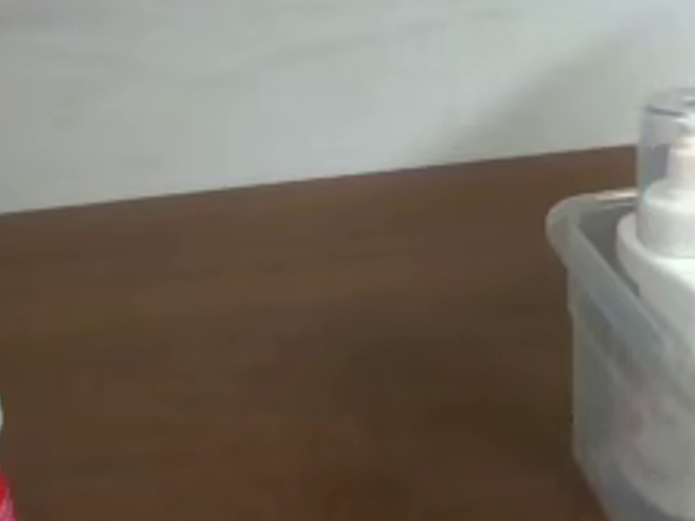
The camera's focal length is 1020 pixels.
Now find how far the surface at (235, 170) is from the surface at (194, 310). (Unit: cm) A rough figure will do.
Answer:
approx. 15 centimeters
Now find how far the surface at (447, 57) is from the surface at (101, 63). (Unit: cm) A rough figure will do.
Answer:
approx. 20 centimeters
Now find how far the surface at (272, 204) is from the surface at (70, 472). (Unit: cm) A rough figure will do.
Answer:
approx. 25 centimeters
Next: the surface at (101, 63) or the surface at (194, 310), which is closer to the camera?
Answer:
the surface at (194, 310)
